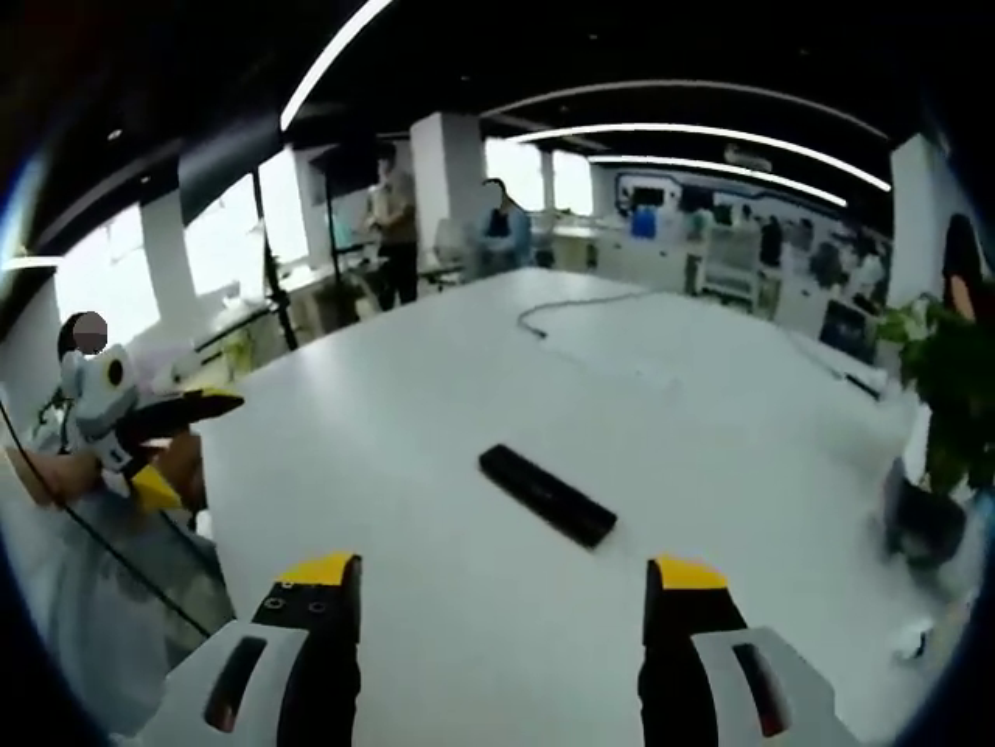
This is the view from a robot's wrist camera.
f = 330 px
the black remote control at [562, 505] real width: 37 millimetres.
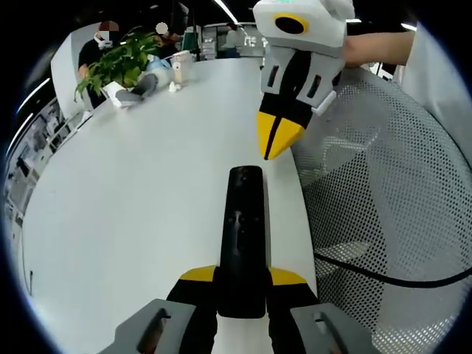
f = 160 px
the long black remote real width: 33 millimetres.
